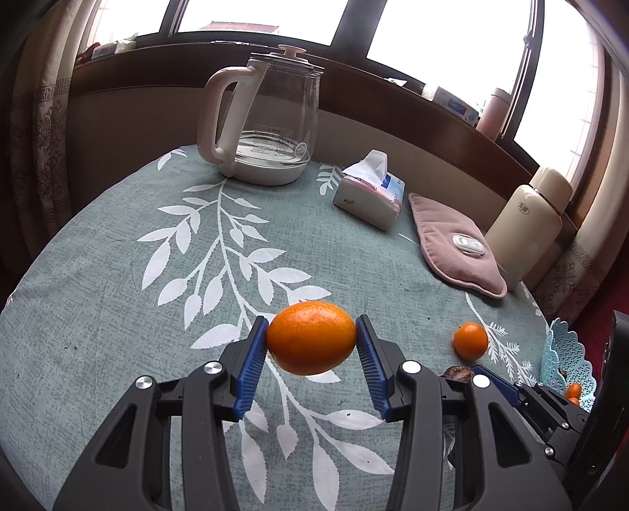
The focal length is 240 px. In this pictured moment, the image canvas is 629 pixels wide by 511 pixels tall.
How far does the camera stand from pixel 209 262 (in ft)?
0.65

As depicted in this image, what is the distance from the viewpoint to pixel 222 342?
0.15 meters

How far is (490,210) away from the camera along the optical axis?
538 mm

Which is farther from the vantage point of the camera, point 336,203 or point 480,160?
point 480,160

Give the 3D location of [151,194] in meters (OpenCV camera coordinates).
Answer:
(-0.185, -0.075, 0.226)

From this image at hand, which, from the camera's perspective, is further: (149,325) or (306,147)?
(306,147)

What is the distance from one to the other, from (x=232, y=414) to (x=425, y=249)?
12.14 inches

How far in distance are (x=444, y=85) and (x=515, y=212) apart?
43.7cm

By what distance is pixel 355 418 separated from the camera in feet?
0.45

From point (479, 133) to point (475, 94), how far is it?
0.655ft

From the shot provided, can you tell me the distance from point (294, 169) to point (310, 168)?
0.317 feet

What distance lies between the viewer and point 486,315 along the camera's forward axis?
0.26m

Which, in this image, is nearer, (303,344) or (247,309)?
(303,344)

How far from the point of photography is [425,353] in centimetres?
19.7

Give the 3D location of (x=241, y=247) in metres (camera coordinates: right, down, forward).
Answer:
(-0.066, -0.011, 0.222)

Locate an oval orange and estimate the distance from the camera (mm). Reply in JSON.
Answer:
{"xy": [311, 338], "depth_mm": 103}

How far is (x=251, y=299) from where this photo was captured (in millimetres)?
186

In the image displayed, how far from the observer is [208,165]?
32.8cm
